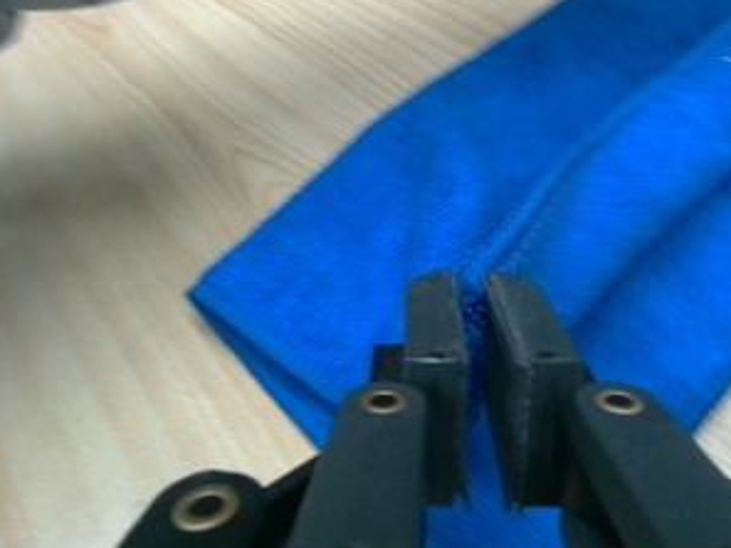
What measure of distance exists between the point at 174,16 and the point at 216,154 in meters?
0.122

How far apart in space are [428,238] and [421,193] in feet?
0.069

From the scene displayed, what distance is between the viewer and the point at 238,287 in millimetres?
182

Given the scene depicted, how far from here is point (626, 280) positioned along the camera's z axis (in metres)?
0.155

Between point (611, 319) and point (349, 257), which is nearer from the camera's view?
point (611, 319)

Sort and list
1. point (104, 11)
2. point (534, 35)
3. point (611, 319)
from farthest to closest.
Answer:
point (104, 11) > point (534, 35) > point (611, 319)

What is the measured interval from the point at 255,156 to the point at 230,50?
8.1cm

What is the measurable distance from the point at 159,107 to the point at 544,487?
9.60 inches

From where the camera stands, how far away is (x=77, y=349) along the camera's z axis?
18.9 cm

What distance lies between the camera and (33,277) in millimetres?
212

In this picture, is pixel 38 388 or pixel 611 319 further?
pixel 38 388

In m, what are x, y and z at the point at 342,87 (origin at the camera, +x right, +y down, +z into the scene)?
(-0.010, -0.082, 0.240)

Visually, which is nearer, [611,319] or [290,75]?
[611,319]

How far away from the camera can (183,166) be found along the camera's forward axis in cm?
23.1

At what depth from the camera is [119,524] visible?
0.152 m

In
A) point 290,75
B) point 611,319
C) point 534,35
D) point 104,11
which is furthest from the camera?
point 104,11

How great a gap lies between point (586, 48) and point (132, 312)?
20.7 cm

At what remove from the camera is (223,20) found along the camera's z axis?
290 mm

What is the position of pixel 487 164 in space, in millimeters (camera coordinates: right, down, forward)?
(45, -40, 193)

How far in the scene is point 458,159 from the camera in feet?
0.642

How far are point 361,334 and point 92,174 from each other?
0.491 feet

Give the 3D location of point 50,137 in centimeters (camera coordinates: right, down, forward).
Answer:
(-14.2, -6.2, 26.0)

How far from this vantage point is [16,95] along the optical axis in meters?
0.285
